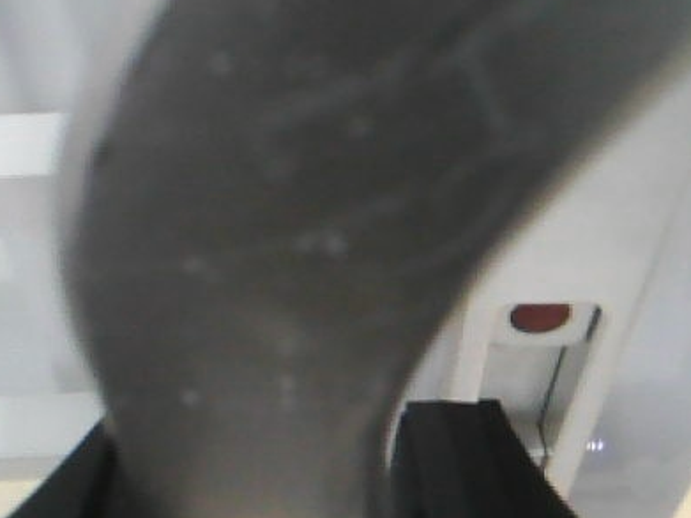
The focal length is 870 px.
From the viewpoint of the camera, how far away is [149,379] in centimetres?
6.4

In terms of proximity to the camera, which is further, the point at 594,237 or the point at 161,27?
the point at 594,237

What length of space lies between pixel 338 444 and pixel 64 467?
39mm

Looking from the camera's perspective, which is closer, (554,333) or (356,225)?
(356,225)

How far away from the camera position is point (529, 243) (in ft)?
0.649

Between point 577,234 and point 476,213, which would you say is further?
point 577,234

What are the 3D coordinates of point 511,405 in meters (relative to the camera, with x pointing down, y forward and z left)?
(0.037, 0.222, -0.041)

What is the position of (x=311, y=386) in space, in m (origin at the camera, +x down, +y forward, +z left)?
(0.009, 0.062, 0.002)

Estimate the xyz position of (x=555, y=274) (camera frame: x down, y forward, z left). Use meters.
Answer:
(0.004, 0.201, -0.047)

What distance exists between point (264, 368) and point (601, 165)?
147 millimetres

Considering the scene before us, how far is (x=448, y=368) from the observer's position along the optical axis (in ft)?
0.719

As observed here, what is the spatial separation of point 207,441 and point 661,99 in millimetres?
142

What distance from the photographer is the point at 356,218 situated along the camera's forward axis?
0.176 feet

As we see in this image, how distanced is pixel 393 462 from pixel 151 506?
29mm

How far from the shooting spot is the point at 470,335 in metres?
0.210

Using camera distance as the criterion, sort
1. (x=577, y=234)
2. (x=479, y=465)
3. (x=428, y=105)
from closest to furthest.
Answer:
(x=428, y=105), (x=479, y=465), (x=577, y=234)

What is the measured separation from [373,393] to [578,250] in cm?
14.6

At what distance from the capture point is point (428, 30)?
4.8 cm

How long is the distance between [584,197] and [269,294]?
0.151 metres

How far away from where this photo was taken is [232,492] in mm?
71

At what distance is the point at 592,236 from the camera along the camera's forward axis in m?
0.199

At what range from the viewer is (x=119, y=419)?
0.233 ft

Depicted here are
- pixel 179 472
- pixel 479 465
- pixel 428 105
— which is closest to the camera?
pixel 428 105
